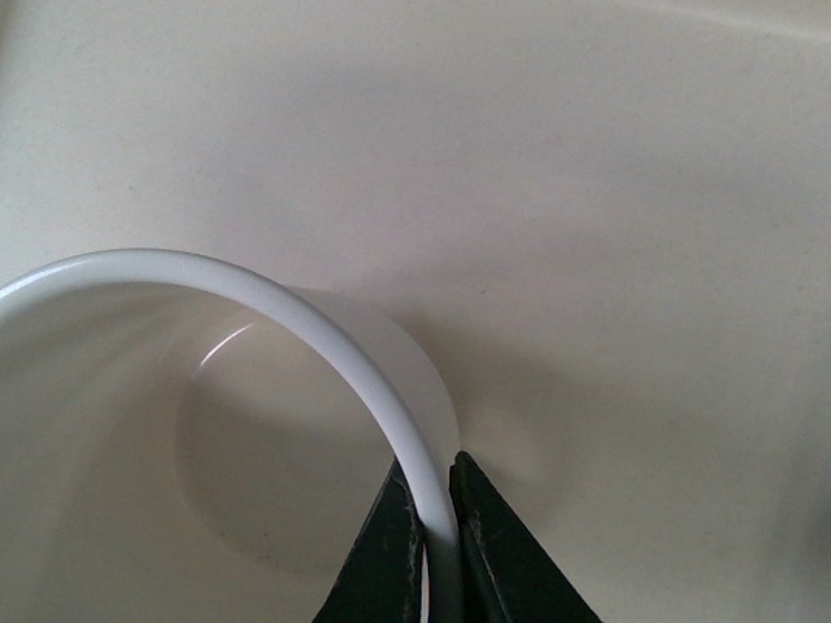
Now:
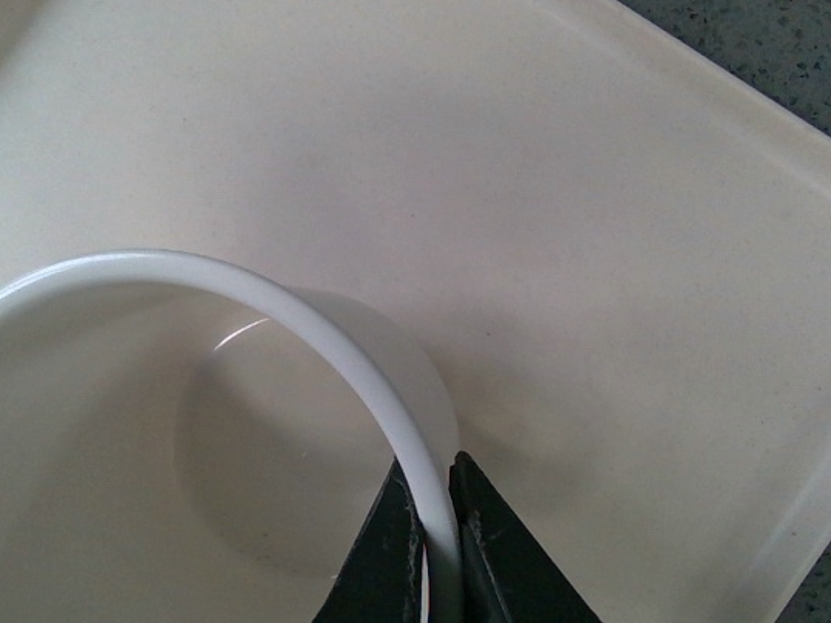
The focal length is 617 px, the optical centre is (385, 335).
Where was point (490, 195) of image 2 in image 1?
[437, 154]
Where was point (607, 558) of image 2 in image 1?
[683, 476]
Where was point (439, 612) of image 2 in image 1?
on the gripper
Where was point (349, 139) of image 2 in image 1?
[284, 151]
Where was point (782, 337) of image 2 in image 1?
[787, 188]
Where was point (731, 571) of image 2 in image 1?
[821, 448]
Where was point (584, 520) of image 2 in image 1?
[644, 444]
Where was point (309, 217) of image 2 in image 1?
[270, 237]
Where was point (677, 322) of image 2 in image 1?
[670, 211]
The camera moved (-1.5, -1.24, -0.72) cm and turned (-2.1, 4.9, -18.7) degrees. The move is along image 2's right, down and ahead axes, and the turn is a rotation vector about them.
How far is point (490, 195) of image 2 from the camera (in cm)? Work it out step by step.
Same point in image 1: (437, 154)
Lens distortion: small
Corrected for the turn = (437, 154) rotated by (2.1, -4.9, 18.7) degrees = (444, 149)
Disparity in x = 444 - 490 = -46 px
Pixels from centre = 444 - 385 = 59 px
Depth = (focal length * move right - pixels from centre * move ahead) / disparity = (617 * (-1.5) - 59 * (-0.72)) / (-46) = (-925.5 - (-42.48)) / (-46) = -883.02 / (-46) = 19.2 cm
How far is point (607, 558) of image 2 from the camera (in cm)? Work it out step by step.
Same point in image 1: (683, 476)
Lens distortion: small
Corrected for the turn = (683, 476) rotated by (2.1, -4.9, 18.7) degrees = (565, 524)
Disparity in x = 565 - 607 = -42 px
Pixels from centre = 565 - 385 = 180 px
Depth = (focal length * move right - pixels from centre * move ahead) / disparity = (617 * (-1.5) - 180 * (-0.72)) / (-42) = (-925.5 - (-129.6)) / (-42) = -795.9 / (-42) = 18.9 cm
